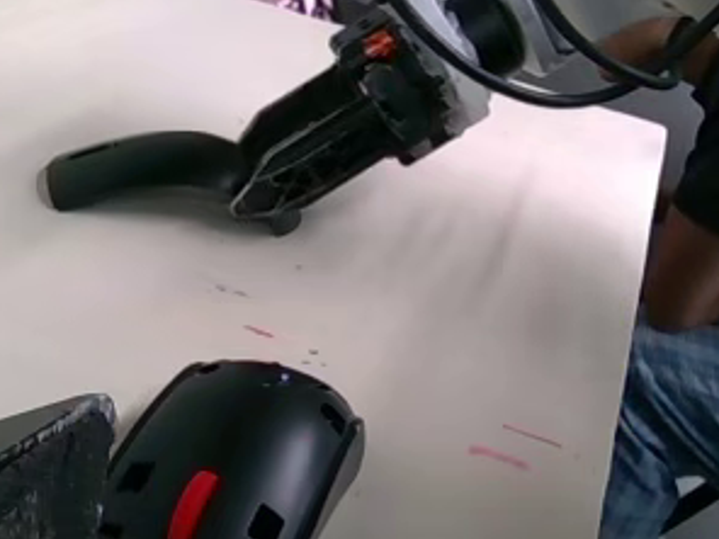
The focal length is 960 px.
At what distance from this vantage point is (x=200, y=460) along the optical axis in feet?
0.778

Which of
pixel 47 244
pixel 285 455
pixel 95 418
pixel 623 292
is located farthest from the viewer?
pixel 623 292

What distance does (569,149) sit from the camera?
0.637 m

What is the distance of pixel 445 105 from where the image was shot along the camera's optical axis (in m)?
0.398

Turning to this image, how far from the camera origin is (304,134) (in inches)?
15.67

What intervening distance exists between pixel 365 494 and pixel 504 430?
66mm

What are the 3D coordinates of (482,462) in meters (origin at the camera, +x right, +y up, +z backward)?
(0.040, -0.063, -0.307)

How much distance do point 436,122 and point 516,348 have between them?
0.326 ft

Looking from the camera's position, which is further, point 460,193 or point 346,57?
point 460,193

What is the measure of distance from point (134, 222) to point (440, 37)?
0.479 feet

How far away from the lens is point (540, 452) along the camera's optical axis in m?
0.320

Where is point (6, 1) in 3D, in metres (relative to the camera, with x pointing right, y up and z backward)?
(-0.229, 0.173, -0.624)

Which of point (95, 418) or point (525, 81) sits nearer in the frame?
point (95, 418)

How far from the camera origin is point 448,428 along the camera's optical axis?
31.9 cm

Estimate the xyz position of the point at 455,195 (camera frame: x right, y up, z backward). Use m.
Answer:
(0.051, 0.038, -0.513)

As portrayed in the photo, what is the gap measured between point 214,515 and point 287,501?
0.021 metres

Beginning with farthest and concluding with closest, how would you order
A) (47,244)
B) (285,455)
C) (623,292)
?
(623,292) → (47,244) → (285,455)

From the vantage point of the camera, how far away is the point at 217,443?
24.3 centimetres

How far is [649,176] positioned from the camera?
0.624 metres

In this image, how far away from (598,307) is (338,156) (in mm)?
136

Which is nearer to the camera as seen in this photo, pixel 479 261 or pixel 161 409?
pixel 161 409

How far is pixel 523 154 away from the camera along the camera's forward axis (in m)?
0.602

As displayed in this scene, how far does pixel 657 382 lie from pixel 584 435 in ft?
2.193
